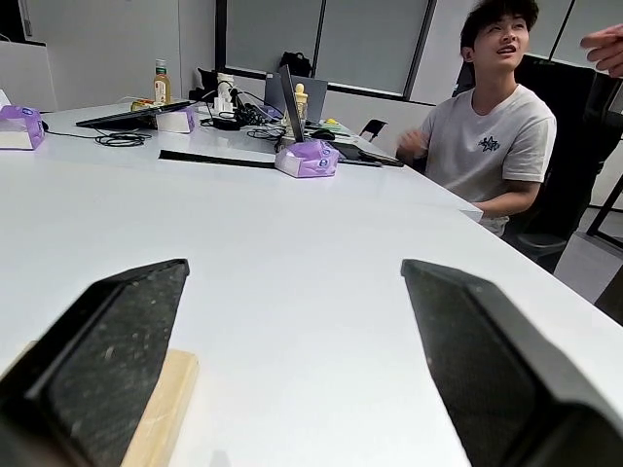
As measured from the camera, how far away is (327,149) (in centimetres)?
62.5

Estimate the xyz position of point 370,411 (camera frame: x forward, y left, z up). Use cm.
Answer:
(18.4, -3.9, -10.1)

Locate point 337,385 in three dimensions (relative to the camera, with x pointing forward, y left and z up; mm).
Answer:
(196, -20, -90)

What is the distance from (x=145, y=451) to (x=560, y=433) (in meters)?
0.15

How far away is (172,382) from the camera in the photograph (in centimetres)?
16.1

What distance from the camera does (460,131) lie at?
0.93m

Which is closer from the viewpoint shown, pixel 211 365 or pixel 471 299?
pixel 471 299

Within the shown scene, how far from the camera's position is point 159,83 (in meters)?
1.04

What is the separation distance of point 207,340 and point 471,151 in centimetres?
98.4

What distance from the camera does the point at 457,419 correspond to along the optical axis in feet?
0.23

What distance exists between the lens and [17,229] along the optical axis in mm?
298

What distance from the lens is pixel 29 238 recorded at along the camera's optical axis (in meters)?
0.29

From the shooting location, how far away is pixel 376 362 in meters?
0.22

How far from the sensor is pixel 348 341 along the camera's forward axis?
232mm

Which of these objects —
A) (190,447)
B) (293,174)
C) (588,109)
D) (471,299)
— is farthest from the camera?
(588,109)

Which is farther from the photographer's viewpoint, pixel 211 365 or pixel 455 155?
pixel 455 155

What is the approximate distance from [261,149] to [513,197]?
0.75 m

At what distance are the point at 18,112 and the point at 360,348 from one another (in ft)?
2.28

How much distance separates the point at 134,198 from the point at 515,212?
98.5 cm

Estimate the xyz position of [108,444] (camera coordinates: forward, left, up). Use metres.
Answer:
(0.061, 0.041, -0.040)

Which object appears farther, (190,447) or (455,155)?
(455,155)

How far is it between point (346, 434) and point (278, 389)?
47mm

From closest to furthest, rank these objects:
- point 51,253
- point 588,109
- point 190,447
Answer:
point 190,447
point 51,253
point 588,109
